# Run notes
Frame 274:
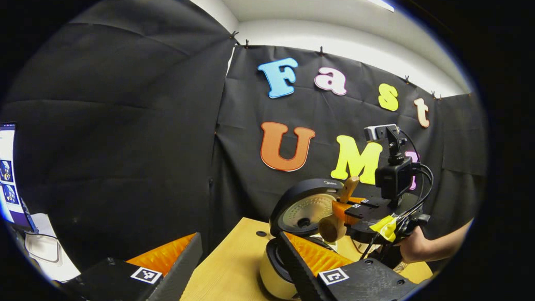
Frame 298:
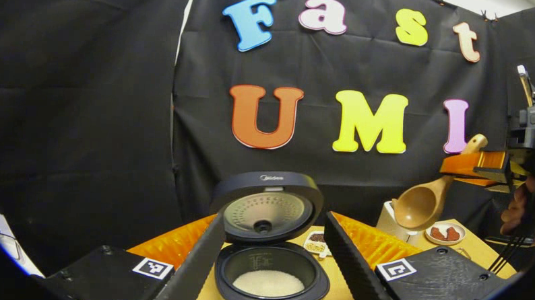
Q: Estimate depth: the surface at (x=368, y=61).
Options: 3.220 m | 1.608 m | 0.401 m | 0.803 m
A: 0.803 m
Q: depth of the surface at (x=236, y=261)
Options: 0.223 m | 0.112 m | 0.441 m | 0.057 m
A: 0.441 m
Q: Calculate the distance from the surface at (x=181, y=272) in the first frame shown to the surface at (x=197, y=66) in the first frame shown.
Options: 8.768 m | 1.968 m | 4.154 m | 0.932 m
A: 0.932 m
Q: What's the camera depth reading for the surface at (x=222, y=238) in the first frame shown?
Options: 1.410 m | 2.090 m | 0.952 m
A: 0.952 m
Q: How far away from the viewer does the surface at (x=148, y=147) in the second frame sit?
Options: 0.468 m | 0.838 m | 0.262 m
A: 0.838 m
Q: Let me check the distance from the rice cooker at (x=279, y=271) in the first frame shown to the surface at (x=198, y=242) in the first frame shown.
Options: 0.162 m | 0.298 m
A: 0.298 m
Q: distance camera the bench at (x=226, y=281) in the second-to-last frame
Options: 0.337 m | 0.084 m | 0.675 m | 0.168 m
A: 0.337 m
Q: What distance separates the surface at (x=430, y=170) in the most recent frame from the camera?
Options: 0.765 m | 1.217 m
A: 0.765 m
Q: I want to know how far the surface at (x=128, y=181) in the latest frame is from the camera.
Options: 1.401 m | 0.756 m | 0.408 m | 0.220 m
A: 0.756 m
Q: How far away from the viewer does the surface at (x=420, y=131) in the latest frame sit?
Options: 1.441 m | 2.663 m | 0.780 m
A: 0.780 m
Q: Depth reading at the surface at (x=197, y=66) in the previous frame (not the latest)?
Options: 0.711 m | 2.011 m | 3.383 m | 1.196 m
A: 0.711 m
